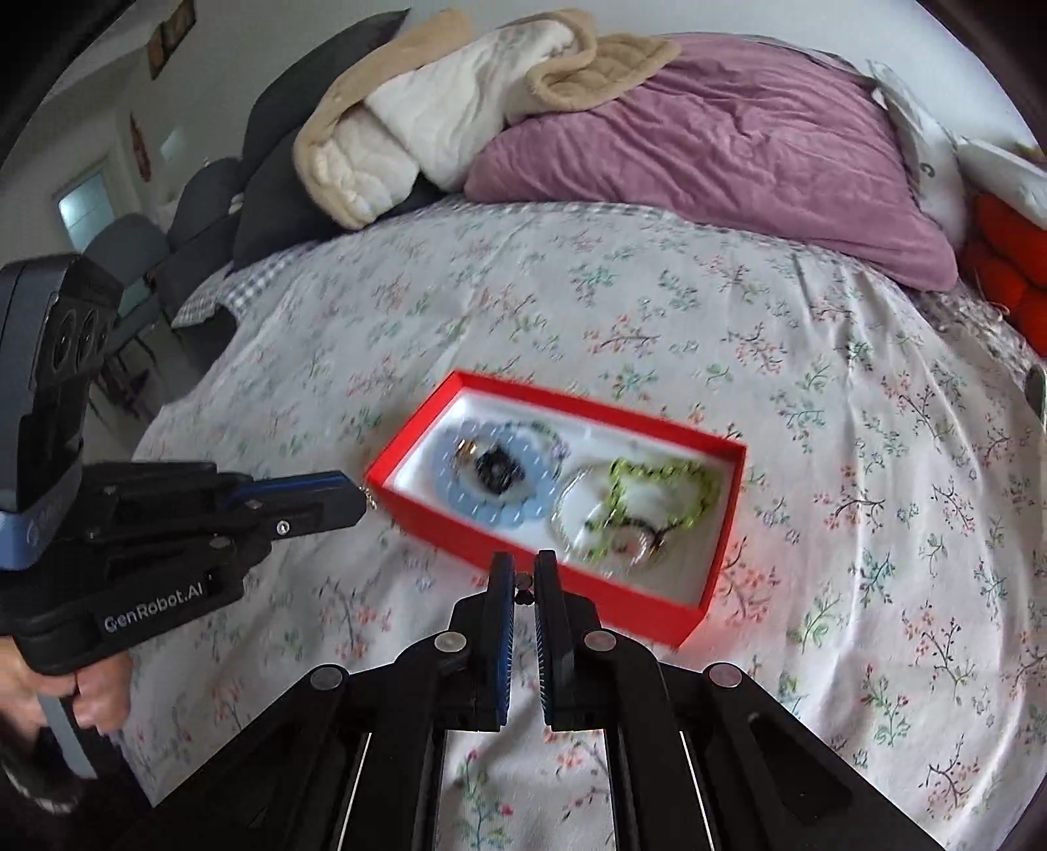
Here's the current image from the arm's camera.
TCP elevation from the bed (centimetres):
7.6
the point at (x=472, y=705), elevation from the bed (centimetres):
12.6
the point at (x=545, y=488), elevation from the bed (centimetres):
3.4
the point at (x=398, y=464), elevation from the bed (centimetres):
3.6
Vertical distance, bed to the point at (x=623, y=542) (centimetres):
2.8
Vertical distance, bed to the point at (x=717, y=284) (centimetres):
2.2
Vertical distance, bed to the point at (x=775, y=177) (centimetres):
8.7
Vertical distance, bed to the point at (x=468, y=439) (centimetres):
3.3
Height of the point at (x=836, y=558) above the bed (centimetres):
0.0
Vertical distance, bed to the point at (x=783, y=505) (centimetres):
0.0
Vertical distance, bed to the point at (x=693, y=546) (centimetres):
3.3
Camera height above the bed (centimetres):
20.0
